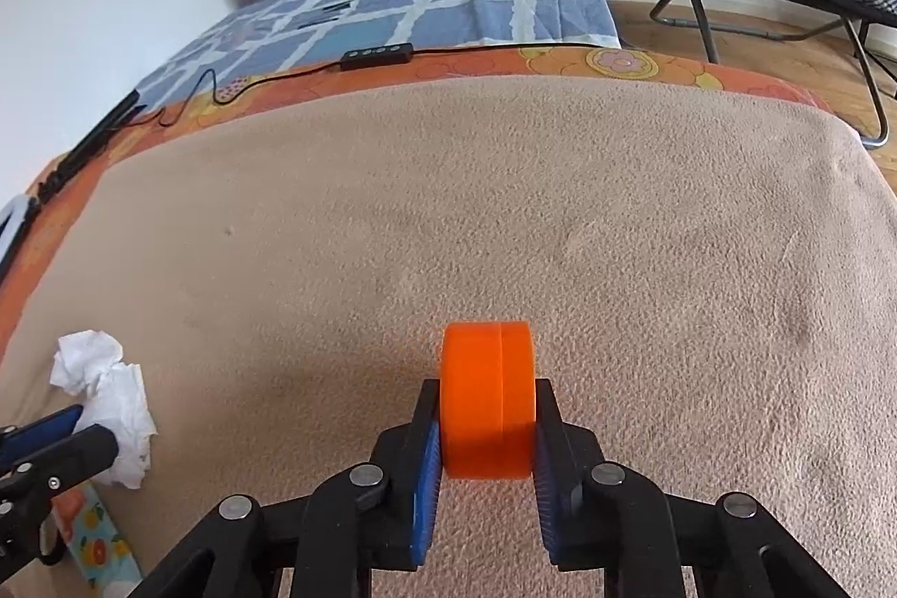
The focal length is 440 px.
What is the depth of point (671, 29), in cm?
105.2
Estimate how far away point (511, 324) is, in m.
0.117
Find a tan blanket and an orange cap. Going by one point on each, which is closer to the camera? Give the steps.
Tan blanket: at (721, 280), depth ~ 15.9 cm
Orange cap: at (486, 360), depth ~ 10.8 cm
Depths: 10.8 < 15.9
Closer to the camera: orange cap
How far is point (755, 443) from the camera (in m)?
0.119
